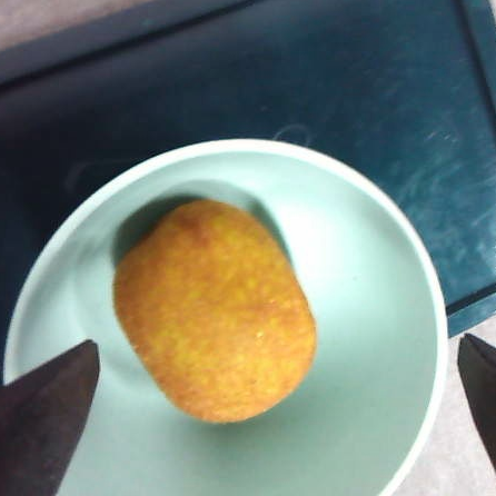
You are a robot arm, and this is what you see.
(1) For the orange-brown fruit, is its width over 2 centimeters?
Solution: yes
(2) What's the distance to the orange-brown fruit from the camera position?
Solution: 14.3 centimeters
